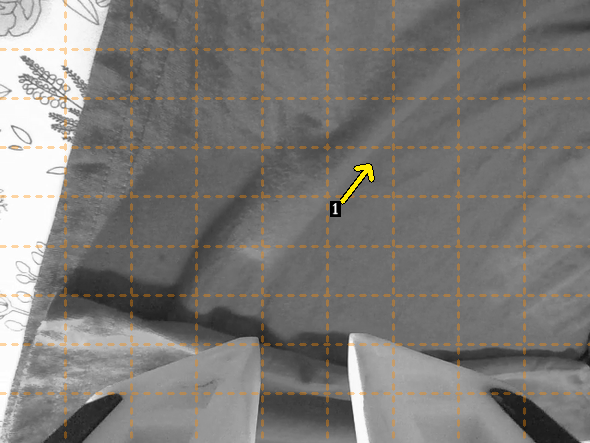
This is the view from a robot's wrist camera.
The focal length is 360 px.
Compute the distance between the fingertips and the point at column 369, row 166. About 0.100m.
